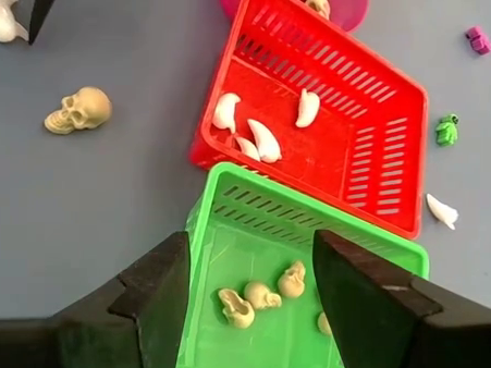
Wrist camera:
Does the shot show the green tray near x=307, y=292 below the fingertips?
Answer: yes
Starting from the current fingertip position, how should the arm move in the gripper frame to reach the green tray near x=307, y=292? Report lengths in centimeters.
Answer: 4.8 cm right, 8.7 cm down and 10.2 cm forward
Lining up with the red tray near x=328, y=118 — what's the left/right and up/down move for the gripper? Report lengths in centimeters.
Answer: 7.4 cm right and 1.6 cm up
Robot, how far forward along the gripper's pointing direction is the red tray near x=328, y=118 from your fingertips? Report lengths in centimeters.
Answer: 18.3 cm
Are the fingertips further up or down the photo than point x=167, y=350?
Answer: up
